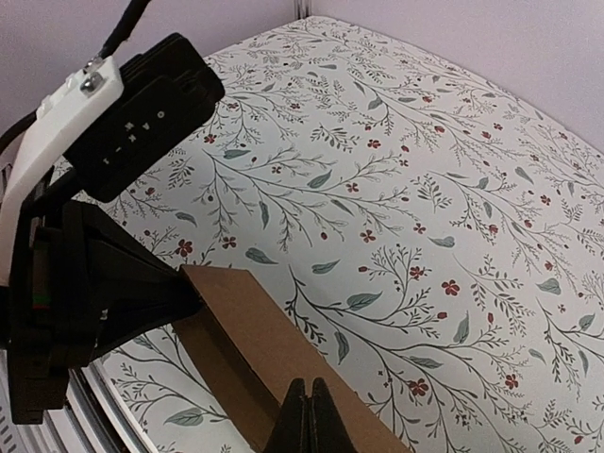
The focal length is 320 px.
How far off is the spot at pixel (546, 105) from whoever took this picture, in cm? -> Looks like 43.1 cm.
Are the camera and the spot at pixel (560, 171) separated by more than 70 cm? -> nope
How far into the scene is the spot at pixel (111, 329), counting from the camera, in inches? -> 5.1 in from the camera.
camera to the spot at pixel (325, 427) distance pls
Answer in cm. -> Somewhere near 6.6 cm.
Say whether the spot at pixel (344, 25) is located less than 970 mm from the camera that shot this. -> yep
